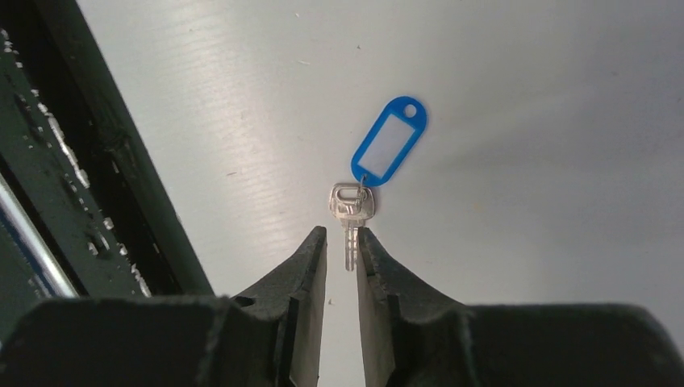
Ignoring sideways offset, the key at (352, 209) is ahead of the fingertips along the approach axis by 2.9 cm.
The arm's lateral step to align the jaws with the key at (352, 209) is 0.6 cm to the right.
